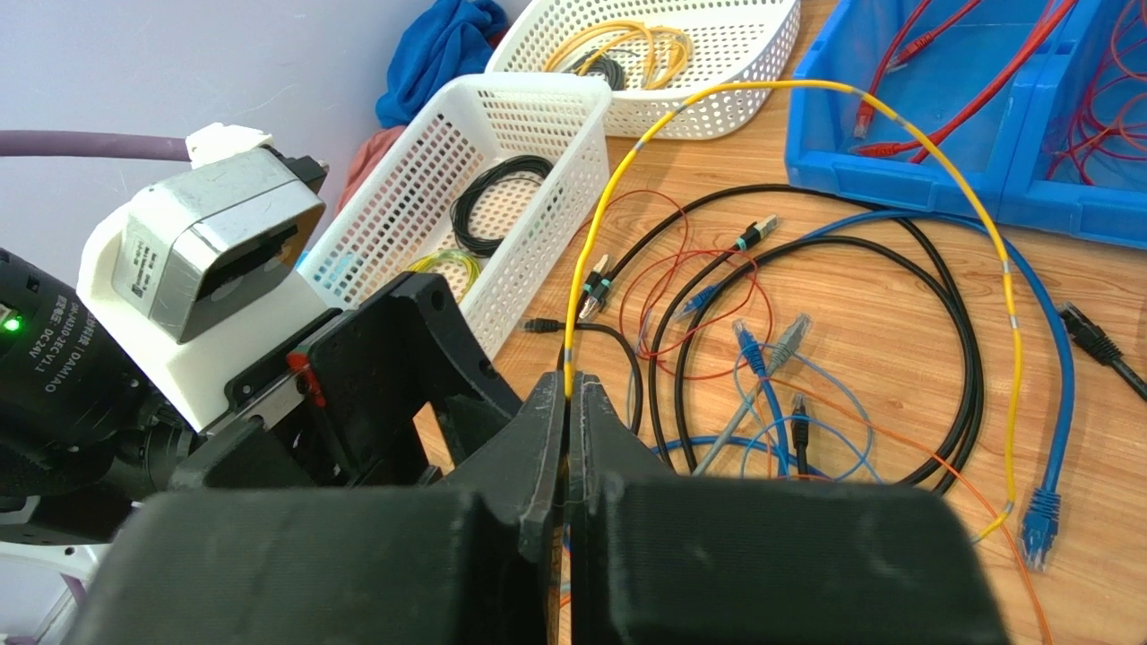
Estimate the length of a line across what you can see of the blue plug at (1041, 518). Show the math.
True span ≈ 4.4 cm
Edges: (1033, 569), (1046, 490)
Span in the image = √((1046 - 1033)² + (569 - 490)²) = 80 px
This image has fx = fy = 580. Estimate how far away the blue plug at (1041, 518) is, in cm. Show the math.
Distance = focal length · true span / span in the image = 580 · 4.4 / 80 = 31.9 cm
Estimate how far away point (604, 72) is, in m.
0.722
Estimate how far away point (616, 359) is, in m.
0.511
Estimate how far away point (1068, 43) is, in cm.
34.3
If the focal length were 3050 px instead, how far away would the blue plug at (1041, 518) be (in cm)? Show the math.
Distance = focal length · true span / span in the image = 3050 · 4.4 / 80 = 167.8 cm
